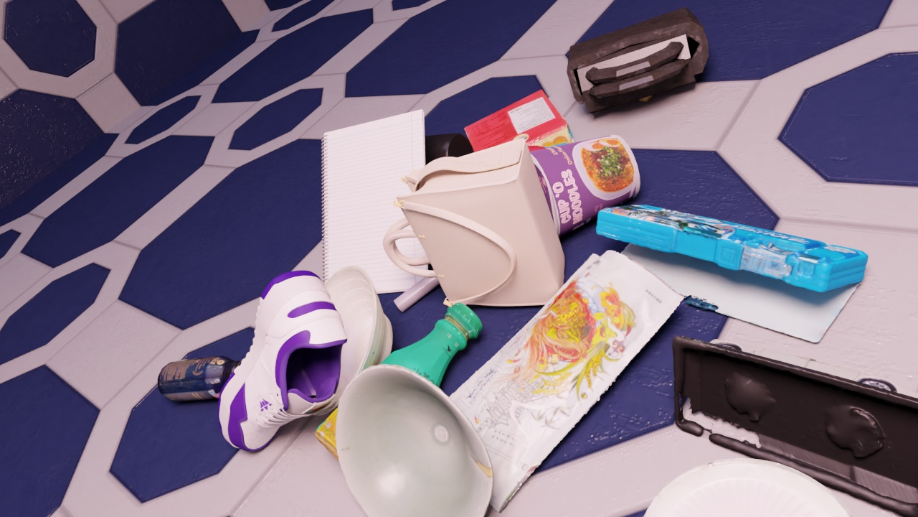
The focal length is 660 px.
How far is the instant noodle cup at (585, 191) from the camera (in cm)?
80.8
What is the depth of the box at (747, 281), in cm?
66.5
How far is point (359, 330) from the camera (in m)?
0.743
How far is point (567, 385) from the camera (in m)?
0.629
